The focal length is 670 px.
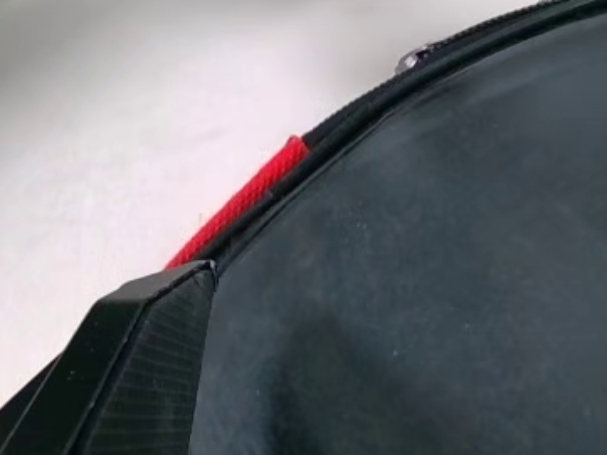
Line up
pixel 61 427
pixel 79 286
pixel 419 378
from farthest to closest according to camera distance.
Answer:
pixel 79 286, pixel 419 378, pixel 61 427

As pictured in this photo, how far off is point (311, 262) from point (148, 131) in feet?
0.252

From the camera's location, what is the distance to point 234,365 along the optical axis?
11.4 centimetres

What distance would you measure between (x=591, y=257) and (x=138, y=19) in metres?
0.150

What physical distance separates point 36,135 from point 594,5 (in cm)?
14.6

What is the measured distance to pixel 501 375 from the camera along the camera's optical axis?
0.106m

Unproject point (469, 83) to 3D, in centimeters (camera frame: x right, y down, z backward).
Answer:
(3.3, -2.9, -13.0)

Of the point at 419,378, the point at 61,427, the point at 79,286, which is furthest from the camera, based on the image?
the point at 79,286

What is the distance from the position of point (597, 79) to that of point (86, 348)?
0.347ft

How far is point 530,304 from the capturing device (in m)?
0.111

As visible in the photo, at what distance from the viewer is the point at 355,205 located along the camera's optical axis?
0.123 metres

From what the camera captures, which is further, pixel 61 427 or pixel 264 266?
pixel 264 266

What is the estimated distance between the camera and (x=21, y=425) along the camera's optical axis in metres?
0.063

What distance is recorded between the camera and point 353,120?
12.7 centimetres

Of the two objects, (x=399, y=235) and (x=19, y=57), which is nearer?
(x=399, y=235)

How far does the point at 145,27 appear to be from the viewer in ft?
0.656

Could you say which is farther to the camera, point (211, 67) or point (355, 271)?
point (211, 67)

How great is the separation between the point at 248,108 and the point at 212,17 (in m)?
0.040

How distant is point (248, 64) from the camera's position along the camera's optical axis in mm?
178

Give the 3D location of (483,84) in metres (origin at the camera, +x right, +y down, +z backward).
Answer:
(0.036, -0.029, -0.130)

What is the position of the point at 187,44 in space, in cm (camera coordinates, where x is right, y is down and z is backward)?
(-3.2, -5.2, -19.0)

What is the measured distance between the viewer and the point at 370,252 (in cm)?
12.0

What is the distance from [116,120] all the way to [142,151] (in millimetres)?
16
